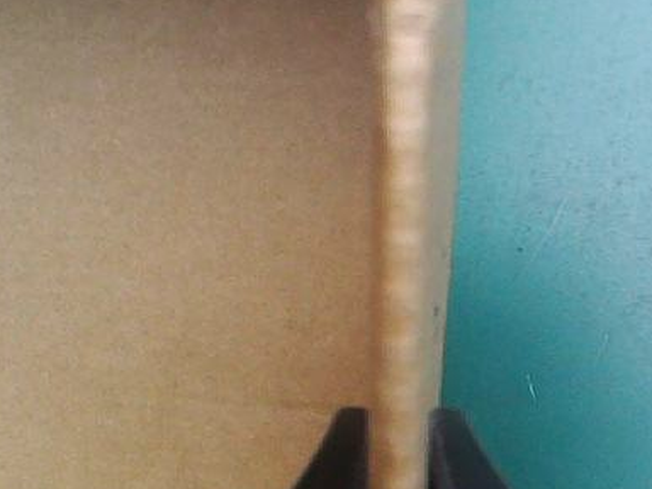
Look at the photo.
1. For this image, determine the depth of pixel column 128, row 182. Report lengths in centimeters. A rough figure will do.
Somewhere near 18 cm.
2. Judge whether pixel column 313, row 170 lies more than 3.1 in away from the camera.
yes
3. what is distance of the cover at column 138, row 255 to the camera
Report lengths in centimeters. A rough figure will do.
Around 19 cm.
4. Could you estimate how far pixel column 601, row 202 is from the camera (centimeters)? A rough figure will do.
33 cm, roughly.
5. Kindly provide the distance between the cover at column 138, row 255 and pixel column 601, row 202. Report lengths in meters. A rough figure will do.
About 0.21 m, straight-line.
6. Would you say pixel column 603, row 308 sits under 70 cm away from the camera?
yes
